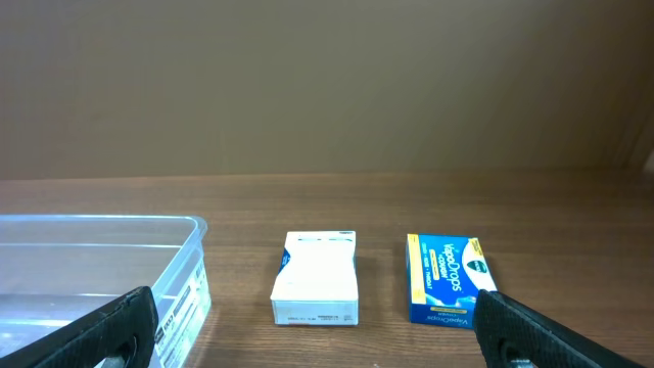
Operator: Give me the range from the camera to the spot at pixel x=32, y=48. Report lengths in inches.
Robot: I'd estimate 21.4 in.
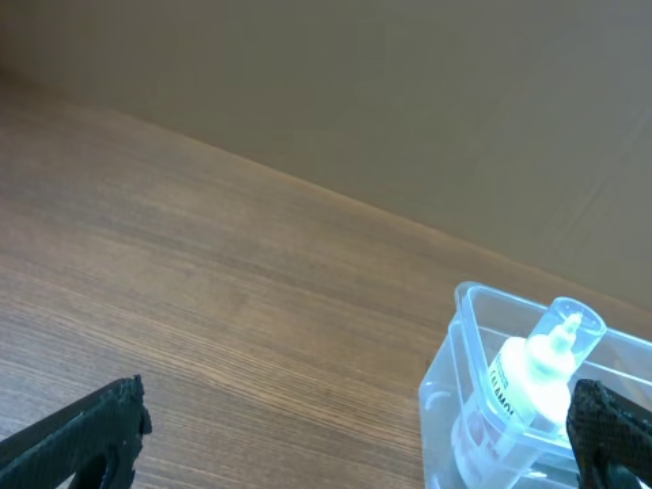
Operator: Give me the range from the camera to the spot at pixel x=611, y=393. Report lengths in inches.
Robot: I'd estimate 3.1 in.
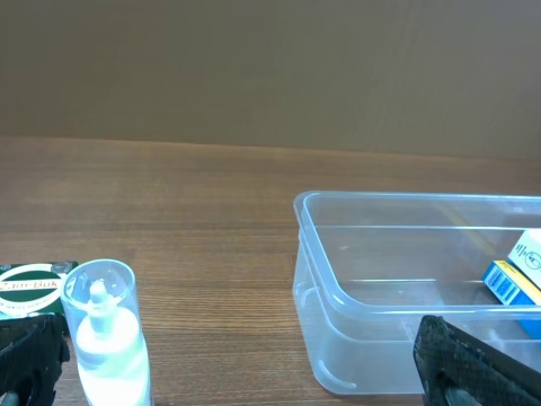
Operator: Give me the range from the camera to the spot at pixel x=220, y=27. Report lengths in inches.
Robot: I'd estimate 20.2 in.
